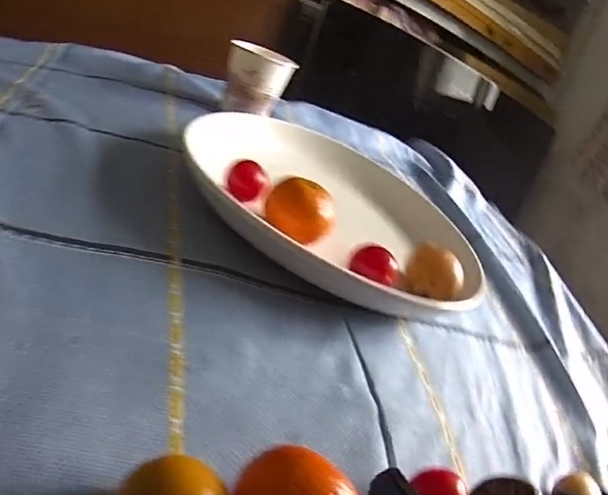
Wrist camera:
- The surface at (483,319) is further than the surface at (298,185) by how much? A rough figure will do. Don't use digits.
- Ninety-six millimetres
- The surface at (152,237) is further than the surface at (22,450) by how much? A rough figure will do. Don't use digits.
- One hundred thirty-eight millimetres
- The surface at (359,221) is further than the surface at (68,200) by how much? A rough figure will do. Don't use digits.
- One hundred fifty-four millimetres
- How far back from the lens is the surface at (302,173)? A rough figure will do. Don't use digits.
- Four hundred fifty-two millimetres
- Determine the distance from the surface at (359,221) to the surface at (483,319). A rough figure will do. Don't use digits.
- One hundred thirty-seven millimetres
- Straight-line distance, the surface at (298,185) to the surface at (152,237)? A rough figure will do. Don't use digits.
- Ninety-eight millimetres
